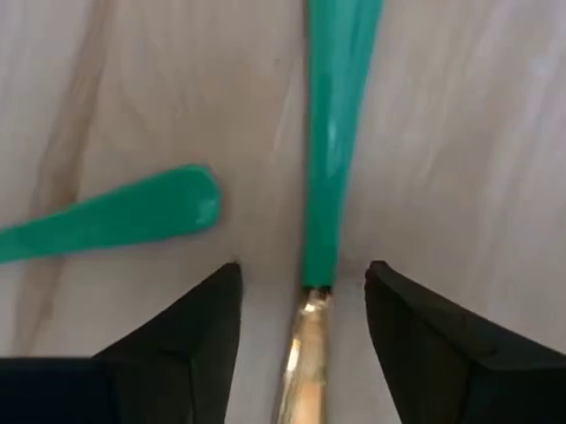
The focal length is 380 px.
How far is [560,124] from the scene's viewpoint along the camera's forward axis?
120mm

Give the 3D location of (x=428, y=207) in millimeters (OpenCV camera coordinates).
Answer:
(45, -1, 119)

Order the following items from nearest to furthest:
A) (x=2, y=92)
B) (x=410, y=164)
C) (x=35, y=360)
(x=35, y=360) → (x=2, y=92) → (x=410, y=164)

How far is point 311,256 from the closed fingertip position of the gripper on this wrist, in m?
0.007

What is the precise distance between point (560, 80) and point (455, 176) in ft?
0.137

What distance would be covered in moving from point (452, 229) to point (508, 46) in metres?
0.055

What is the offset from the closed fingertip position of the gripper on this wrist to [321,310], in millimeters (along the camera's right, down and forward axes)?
(7, 11, 7)

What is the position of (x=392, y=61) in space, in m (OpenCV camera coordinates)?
(0.030, -0.042, 0.108)

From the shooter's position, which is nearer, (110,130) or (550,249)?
(110,130)

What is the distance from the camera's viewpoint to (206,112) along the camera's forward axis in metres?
0.103

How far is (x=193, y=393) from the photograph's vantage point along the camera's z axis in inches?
2.46

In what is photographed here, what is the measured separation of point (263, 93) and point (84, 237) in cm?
6.3

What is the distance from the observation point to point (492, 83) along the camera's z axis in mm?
114

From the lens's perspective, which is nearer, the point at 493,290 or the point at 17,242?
the point at 17,242

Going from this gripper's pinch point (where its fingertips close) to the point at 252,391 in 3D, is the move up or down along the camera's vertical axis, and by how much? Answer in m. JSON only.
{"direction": "down", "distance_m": 0.040}

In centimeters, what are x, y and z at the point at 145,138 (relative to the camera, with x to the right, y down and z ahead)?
(-3.7, -2.0, 10.1)

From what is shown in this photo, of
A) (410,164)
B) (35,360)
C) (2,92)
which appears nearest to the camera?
(35,360)

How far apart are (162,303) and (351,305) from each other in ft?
0.194

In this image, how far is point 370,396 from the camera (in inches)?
5.14

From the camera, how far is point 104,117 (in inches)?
3.88

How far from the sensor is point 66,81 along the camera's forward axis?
9.5 cm

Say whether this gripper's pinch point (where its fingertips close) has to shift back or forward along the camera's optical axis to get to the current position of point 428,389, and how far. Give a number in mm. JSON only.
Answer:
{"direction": "back", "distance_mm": 37}

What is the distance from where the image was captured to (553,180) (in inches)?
4.89

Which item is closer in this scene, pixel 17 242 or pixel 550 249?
pixel 17 242

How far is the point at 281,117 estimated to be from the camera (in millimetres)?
106

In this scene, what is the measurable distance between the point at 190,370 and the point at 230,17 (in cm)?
8.6
